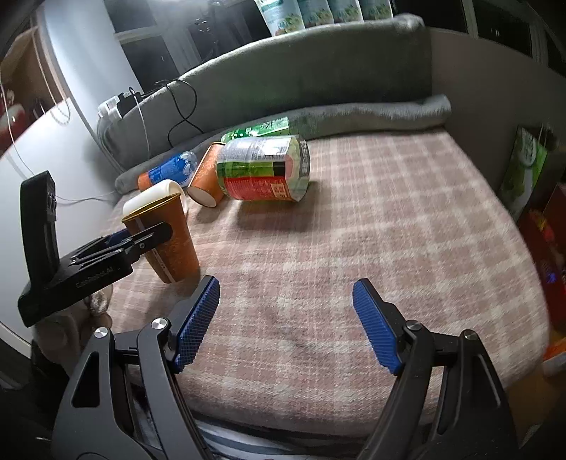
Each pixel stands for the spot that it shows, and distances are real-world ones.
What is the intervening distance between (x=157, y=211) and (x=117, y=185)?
0.492 m

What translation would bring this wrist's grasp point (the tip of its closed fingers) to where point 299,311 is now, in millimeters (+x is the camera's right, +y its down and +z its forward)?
(11, 38, 45)

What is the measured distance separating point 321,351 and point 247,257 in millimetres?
126

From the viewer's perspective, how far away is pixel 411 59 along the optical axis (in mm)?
249

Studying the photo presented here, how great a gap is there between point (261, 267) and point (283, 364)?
0.328 ft

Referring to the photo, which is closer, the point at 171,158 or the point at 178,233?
the point at 178,233

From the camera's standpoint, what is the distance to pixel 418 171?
0.787 ft

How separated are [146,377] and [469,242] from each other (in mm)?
249

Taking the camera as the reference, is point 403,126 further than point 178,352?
Yes

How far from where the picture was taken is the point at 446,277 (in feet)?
0.479

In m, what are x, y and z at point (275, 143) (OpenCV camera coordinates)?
(-0.009, -0.086, 0.223)

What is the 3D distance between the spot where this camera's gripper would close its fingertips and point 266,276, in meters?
0.082

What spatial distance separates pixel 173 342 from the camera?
0.064m

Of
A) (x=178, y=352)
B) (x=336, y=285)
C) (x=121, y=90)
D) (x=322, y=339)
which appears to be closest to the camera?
(x=178, y=352)

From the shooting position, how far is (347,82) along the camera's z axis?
314 mm

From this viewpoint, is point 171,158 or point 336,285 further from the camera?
point 171,158

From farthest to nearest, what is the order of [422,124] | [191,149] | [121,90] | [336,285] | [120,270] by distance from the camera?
[121,90] > [191,149] > [422,124] > [336,285] > [120,270]

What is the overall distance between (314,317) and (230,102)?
1.302 ft

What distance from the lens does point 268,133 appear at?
12.32 inches

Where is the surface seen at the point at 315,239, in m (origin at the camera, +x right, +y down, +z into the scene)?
(0.032, 0.016, 0.223)

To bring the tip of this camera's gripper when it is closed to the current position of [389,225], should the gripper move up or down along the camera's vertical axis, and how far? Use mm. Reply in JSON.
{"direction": "up", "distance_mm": 35}

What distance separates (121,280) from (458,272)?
17.45 inches

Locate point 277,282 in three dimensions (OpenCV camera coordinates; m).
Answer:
(-0.007, 0.055, 0.200)

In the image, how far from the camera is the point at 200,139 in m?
0.420

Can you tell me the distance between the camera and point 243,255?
234mm

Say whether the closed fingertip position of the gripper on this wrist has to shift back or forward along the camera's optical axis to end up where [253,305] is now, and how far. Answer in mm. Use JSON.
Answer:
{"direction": "forward", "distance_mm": 62}

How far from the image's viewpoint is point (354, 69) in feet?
0.961
